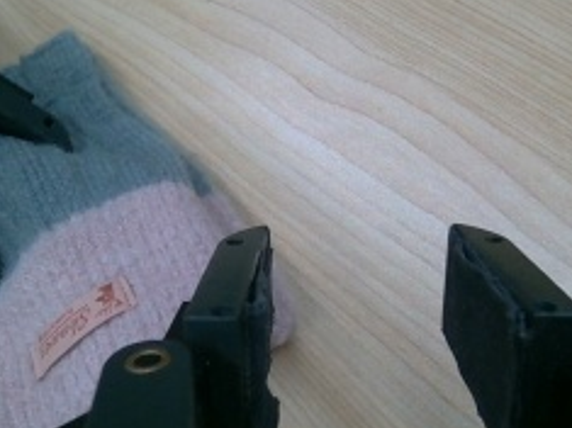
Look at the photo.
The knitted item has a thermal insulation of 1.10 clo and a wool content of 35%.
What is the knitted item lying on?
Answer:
A light wood-grain surface
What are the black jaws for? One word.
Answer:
Gripping
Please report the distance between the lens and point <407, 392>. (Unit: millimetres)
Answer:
152mm
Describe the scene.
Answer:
A soft knitted item, blue-grey in one part and pale pink in another, lies on a light wood-grain surface at the left. A small pinkish label is attached to its pink part. Two black gripper jaws show at the bottom, and another dark object pokes in at the left edge.
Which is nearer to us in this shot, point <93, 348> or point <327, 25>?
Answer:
point <93, 348>
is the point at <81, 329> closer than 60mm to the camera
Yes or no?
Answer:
no
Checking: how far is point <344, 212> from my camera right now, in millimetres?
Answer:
179mm
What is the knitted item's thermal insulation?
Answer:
The knitted item's thermal insulation is 1.10 clo.
